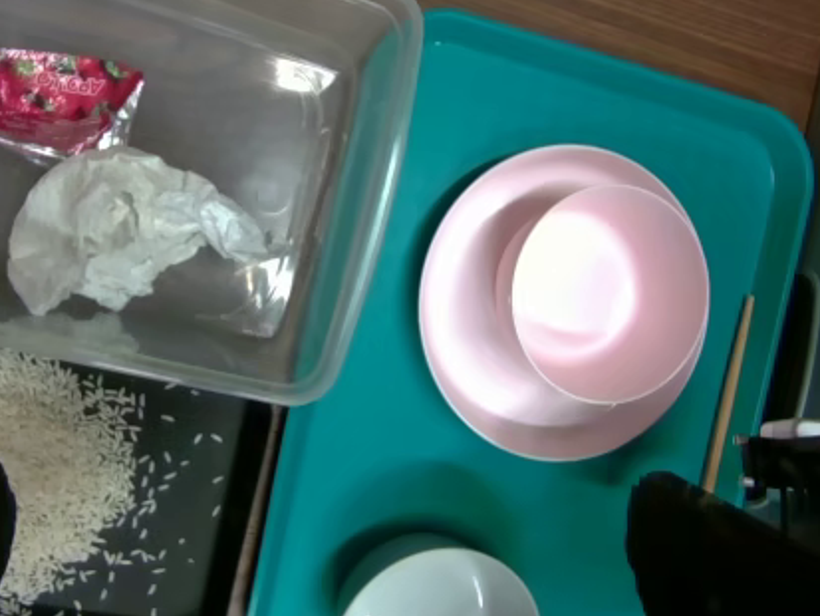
Question: Where does the red wrapper sit, left or right, with respect to the gripper?
Answer: Left!

Question: Is the red wrapper beyond where the jaws end up after a 17 cm advance along their pointing direction?
Answer: yes

Question: how far ahead of the gripper tips is the white napkin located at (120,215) along its axis
Answer: 21.9 cm ahead.

Question: If the gripper moves 60 cm in the direction it points, is it still short of the pale pink plate located at (477,366), or not?
Answer: no

Question: Whether the white napkin is to the gripper's right.
Answer: no

Question: Teleop check: in the wrist view, should I jog up or down to line up with the red wrapper, and how far?
Answer: You need 0.6 cm up.

